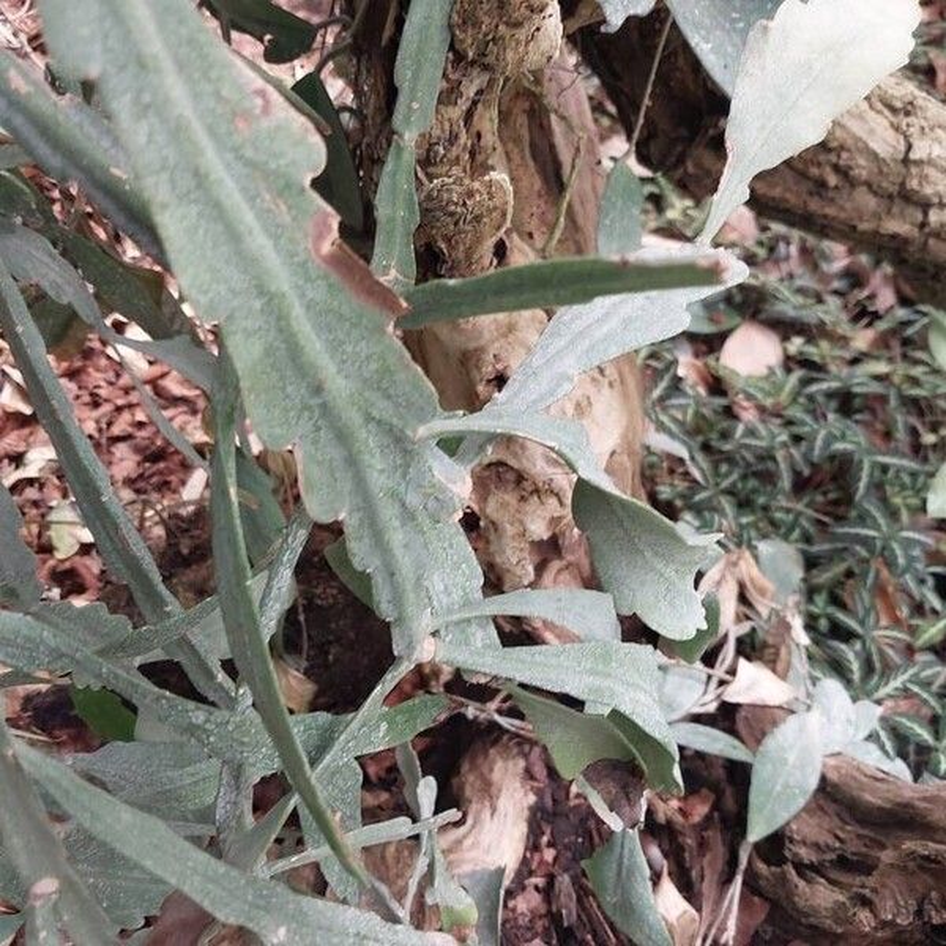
- What's the distance from my viewpoint to the twig near [648, 89]? Reply in plain English.
- About 34.1 inches.
- What's the physical length of the twig near [648, 89]? Reply in plain English.
- It's about 3.6 inches long.
- How much is the width of the gray-green leaf near [785, 773]? Reply in plain English.
- Roughly 1.6 inches.
- What's the overall length of the gray-green leaf near [785, 773]? Reply in plain English.
- I make the gray-green leaf near [785, 773] about 3.5 inches.
- How far does the gray-green leaf near [785, 773] sit from the leaf with serrated edge near [213, 872]? Reply in plain English.
- Straight line: 17.3 inches.
- What distance is the leaf with serrated edge near [213, 872] from the camera at? Reply in plain English.
- Estimated at 22.5 inches.
